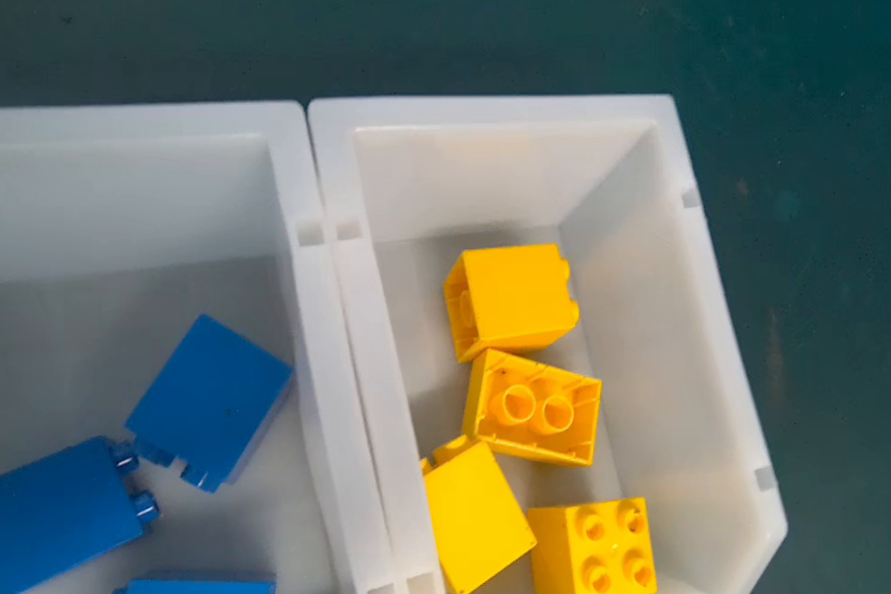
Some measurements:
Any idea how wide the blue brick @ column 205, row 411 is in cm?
about 3.3 cm
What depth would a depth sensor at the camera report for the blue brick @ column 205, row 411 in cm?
about 17.8 cm
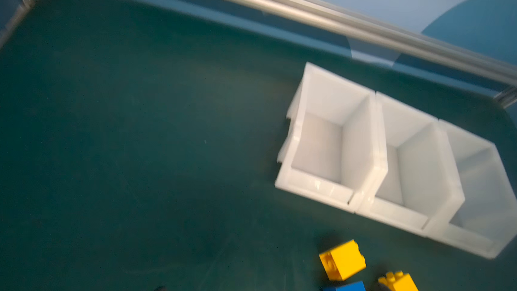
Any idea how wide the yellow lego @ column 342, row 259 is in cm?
about 4.8 cm
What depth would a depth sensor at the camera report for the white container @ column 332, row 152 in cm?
about 35.2 cm
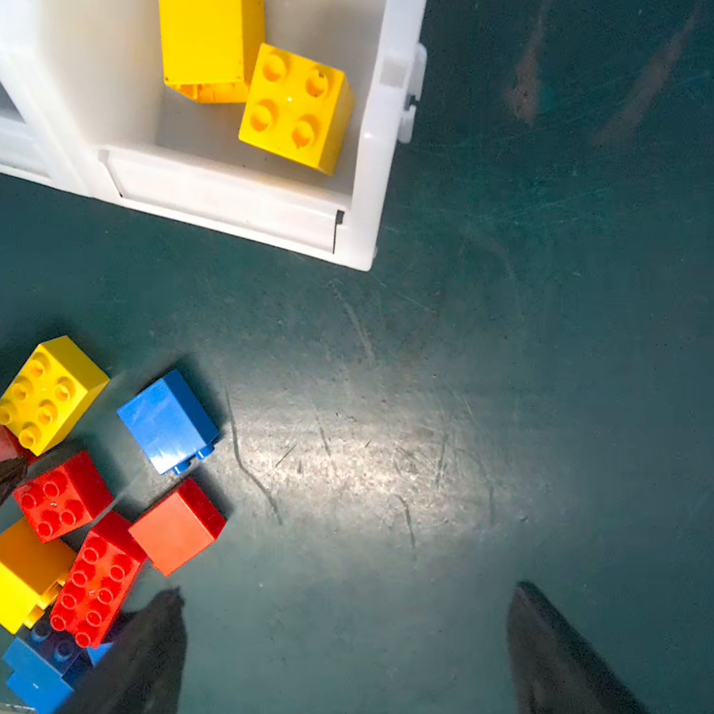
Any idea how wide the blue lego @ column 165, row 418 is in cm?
about 3.6 cm
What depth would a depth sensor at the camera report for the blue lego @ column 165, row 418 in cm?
about 23.4 cm
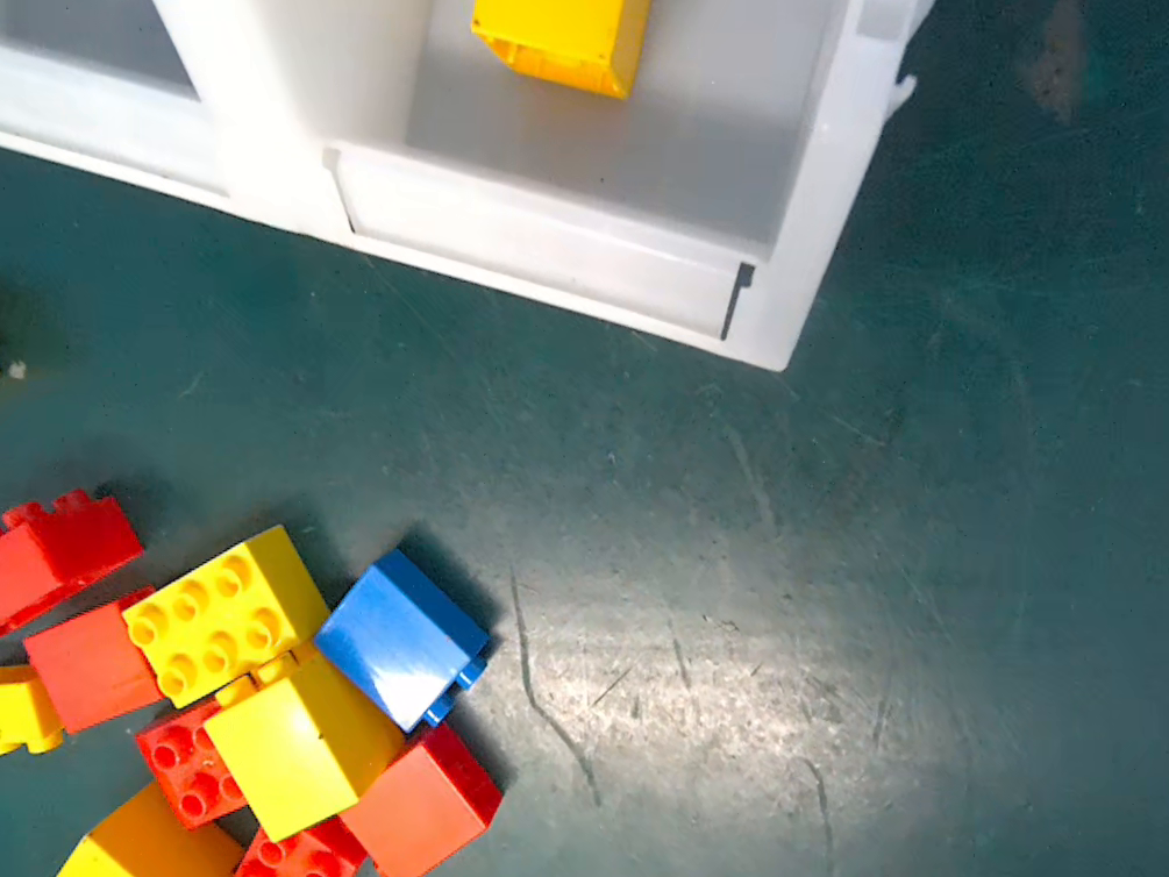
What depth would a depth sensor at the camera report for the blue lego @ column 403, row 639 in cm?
about 22.6 cm
